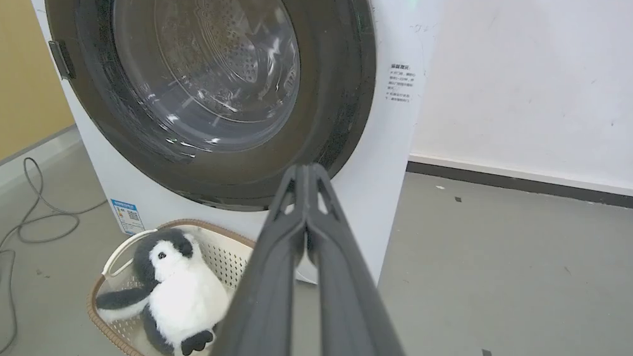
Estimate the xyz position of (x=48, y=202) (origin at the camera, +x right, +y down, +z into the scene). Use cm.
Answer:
(-79.7, 7.6, 86.9)

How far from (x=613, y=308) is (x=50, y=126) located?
1665 mm

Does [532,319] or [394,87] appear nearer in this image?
[394,87]

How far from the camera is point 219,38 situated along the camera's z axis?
1.458 feet

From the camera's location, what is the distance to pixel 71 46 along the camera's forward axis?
428mm

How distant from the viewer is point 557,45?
734mm

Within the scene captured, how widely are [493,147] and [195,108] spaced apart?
0.831 metres

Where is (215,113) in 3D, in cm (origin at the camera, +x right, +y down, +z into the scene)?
(-17.4, -11.1, 52.0)

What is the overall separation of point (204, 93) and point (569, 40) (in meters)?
0.840

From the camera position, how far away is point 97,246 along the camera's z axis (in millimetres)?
748

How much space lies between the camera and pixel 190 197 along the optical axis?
0.542 meters

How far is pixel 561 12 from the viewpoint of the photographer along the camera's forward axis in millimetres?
691

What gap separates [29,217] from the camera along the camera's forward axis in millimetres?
816

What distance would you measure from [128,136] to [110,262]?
8.41 inches

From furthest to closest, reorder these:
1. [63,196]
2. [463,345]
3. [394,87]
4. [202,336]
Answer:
[63,196] > [463,345] > [202,336] > [394,87]

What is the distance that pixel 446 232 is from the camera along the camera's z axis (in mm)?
842

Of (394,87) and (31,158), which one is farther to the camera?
(31,158)

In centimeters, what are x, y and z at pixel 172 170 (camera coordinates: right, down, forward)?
(-24.4, -1.3, 51.4)

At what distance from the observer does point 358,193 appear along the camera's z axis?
491 mm

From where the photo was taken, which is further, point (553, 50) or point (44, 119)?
point (44, 119)

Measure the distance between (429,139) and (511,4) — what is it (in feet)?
1.299

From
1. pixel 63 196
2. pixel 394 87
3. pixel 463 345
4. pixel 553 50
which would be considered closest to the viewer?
pixel 394 87

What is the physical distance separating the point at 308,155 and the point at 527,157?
31.29 inches
